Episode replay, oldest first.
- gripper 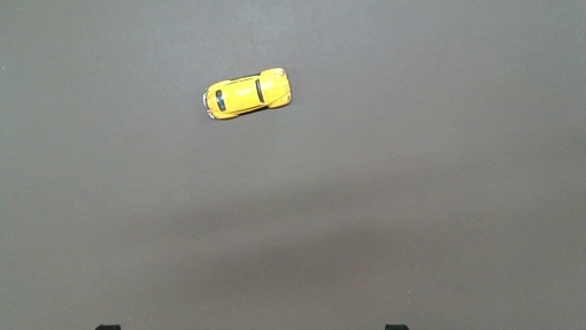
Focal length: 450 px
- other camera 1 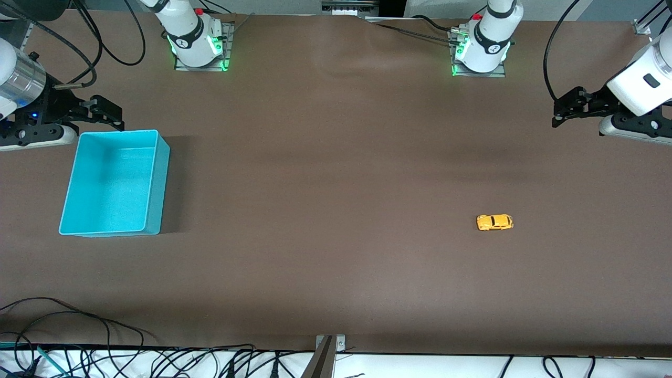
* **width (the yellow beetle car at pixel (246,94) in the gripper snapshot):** 4.4 centimetres
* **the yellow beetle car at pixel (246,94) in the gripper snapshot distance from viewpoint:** 55.4 centimetres
